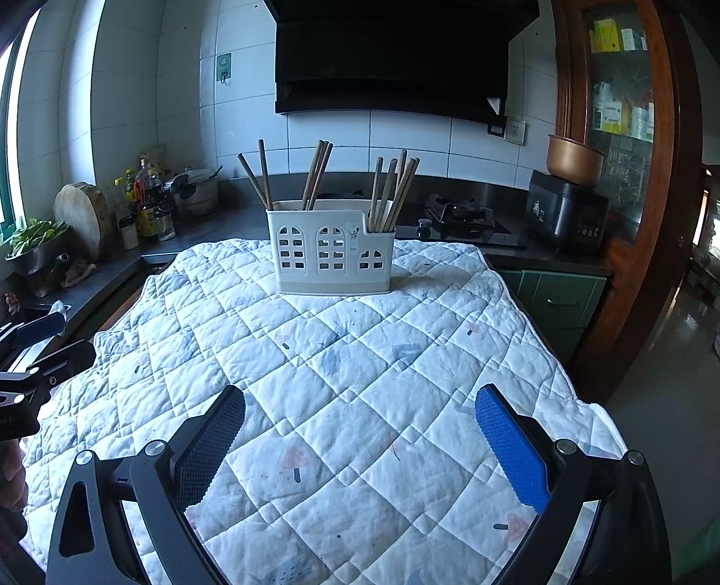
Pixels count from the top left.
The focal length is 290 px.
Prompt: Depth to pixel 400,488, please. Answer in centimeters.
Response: Maybe 20.5 centimeters.

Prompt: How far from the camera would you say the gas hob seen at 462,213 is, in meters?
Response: Estimated at 0.898 meters.

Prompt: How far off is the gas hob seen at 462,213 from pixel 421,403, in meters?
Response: Close to 0.769 meters.

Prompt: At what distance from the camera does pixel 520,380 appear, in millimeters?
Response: It's 308 millimeters away.

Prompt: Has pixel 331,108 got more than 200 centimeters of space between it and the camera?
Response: No

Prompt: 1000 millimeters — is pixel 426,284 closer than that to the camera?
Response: Yes

